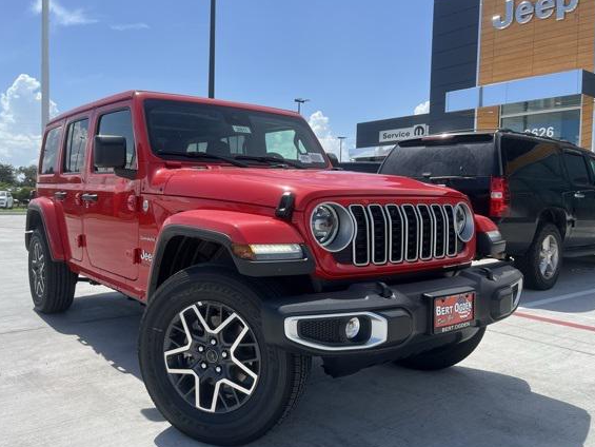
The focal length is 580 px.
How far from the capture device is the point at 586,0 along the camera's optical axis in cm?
1892

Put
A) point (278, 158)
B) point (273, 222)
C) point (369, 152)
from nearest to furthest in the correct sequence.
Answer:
1. point (273, 222)
2. point (278, 158)
3. point (369, 152)

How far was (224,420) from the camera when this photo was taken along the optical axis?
9.51 ft

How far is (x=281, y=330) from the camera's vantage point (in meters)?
2.55

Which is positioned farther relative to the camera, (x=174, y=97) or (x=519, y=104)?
(x=519, y=104)

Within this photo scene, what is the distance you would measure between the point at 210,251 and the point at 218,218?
1.61ft

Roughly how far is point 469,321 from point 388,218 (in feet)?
2.26

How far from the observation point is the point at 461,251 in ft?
11.8

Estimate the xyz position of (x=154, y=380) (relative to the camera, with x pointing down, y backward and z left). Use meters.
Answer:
(0.84, -3.10, 0.77)

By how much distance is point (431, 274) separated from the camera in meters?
3.40

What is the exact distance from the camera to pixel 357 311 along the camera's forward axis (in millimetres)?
2595

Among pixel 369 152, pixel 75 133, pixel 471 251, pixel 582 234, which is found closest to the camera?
pixel 471 251

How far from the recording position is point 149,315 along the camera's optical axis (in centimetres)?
311

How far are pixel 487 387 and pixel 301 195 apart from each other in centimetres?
209

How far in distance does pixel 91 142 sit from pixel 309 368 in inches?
116

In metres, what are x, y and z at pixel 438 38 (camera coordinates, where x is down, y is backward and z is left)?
(-7.50, -23.83, -5.72)

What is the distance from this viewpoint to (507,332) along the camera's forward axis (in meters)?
5.38

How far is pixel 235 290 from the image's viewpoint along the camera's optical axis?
2.79 metres

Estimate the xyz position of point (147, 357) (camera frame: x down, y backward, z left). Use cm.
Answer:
(72, -312, 81)

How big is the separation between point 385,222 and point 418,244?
0.93ft

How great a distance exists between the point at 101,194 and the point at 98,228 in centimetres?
28

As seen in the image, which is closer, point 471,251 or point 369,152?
point 471,251

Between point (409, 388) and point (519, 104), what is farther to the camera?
point (519, 104)
